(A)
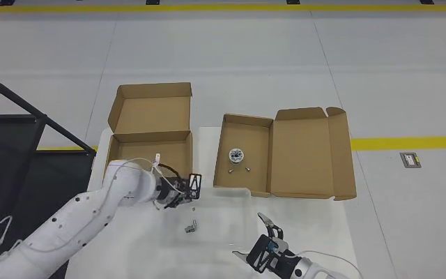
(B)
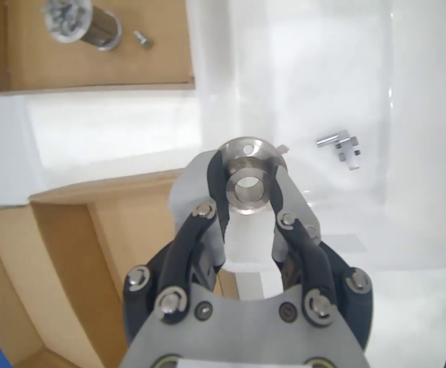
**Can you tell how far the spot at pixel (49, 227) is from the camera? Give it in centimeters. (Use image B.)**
26.3cm

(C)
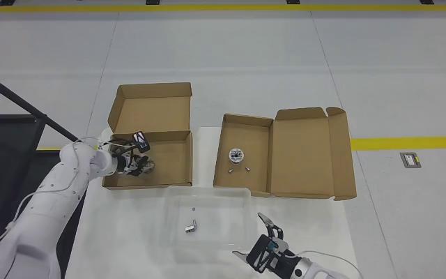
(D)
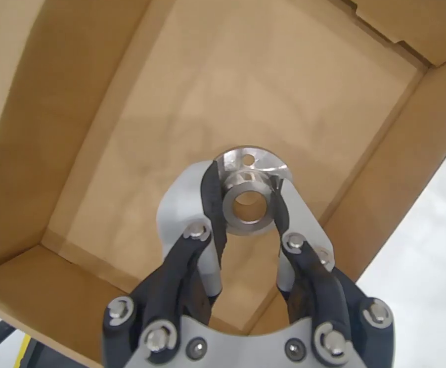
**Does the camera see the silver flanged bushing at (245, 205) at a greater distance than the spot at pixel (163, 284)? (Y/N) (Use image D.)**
Y

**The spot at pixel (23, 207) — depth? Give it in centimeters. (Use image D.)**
16.2cm

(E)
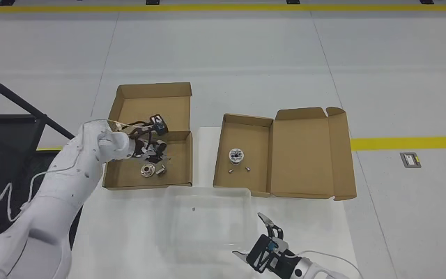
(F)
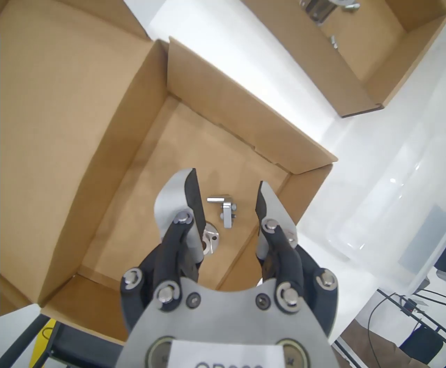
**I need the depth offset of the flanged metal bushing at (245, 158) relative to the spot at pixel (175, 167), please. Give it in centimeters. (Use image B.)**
-13.2cm

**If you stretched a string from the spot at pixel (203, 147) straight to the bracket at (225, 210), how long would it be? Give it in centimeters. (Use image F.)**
9.1cm

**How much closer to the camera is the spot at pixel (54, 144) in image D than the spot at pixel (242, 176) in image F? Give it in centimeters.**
7.8cm

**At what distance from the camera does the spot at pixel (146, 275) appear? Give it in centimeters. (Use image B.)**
7.6cm

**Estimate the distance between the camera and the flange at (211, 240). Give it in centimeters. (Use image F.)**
24.4cm

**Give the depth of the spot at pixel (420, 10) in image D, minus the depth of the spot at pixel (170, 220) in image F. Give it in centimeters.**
4.3cm

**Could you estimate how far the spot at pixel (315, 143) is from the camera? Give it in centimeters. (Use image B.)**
22.5cm

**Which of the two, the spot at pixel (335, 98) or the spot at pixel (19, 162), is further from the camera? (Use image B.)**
The spot at pixel (19, 162)

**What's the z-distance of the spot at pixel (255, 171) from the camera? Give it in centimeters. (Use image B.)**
12.8cm

